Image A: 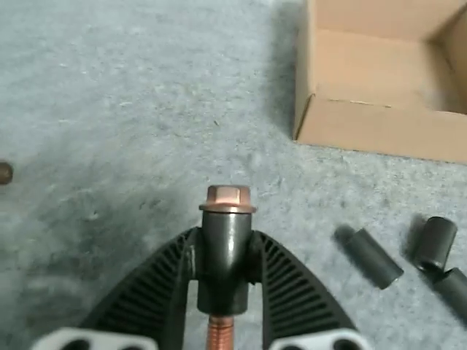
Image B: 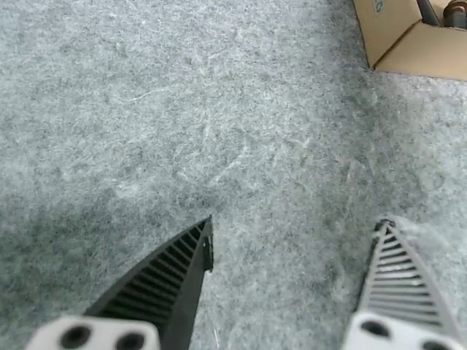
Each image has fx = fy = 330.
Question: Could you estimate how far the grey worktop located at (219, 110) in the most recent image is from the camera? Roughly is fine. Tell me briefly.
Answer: About 0.21 metres.

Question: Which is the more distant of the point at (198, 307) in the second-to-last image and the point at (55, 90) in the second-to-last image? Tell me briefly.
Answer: The point at (55, 90) in the second-to-last image, by depth.

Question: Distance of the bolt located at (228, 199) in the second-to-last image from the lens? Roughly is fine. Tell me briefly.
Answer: Somewhere near 0.12 metres.

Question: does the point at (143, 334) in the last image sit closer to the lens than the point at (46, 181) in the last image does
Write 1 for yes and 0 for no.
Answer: 1

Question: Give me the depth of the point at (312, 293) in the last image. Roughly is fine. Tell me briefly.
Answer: Around 0.18 metres.

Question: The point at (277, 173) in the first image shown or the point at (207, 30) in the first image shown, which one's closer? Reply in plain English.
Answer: Looks like the point at (277, 173) in the first image shown.

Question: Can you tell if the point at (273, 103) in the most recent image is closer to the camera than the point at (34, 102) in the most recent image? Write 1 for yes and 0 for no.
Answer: 0

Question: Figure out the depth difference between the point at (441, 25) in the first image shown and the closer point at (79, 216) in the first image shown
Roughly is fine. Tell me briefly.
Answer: by 0.09 metres

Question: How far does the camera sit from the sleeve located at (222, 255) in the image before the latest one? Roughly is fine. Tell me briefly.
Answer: 0.12 metres.

